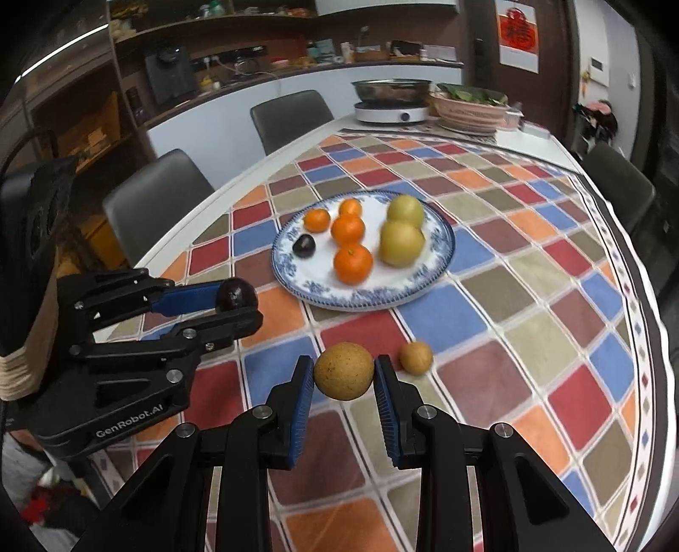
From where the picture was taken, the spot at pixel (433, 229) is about 29.8 centimeters away.
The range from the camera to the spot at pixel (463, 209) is 34.0 centimeters.
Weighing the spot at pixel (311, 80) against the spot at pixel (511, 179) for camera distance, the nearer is the spot at pixel (511, 179).
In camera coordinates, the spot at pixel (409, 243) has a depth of 24.7 centimeters.
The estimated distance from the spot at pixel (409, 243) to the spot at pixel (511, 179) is 34.5 centimeters.
